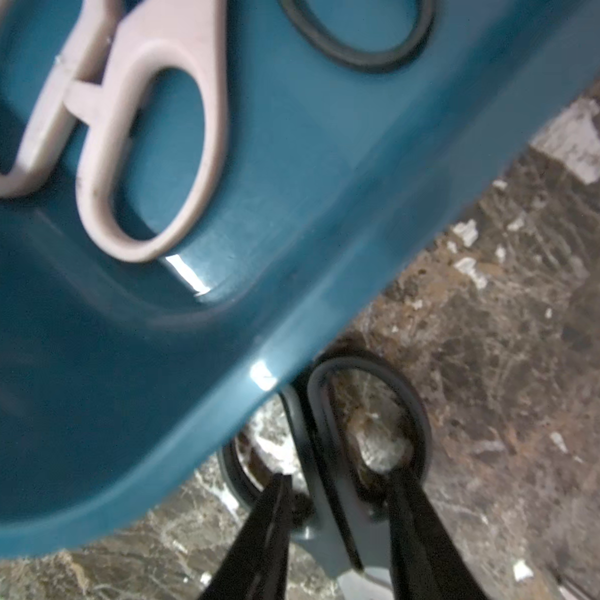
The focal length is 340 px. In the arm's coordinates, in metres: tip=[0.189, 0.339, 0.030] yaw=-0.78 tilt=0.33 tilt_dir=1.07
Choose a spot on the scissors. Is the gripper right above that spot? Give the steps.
Scissors: pixel (169, 34)
Where the gripper would land: (338, 465)
Gap right in the picture: about -0.040 m
Gap up in the picture: about 0.111 m
Picture right, in the arm's axes = (cos(yaw), sin(yaw)) = (cos(-0.78), sin(-0.78)) = (0.711, -0.703)
Picture up, in the arm's axes = (-sin(yaw), cos(yaw)) = (0.703, 0.711)
Move = gap right * picture right + gap up * picture up = -0.040 * (0.711, -0.703) + 0.111 * (0.703, 0.711) = (0.050, 0.107) m
Goal = tip + move = (0.189, 0.339) + (0.050, 0.107) = (0.239, 0.446) m
Distance to move = sqrt(0.050^2 + 0.107^2) = 0.118 m
Lined up (within 0.02 m)? 0.118 >= 0.02, so no
